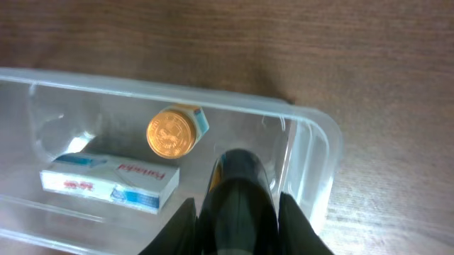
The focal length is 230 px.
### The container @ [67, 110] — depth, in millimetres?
258mm

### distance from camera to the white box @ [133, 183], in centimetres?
21.3cm

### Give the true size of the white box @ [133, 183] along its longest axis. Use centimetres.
12.1cm

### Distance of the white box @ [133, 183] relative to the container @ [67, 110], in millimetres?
126mm

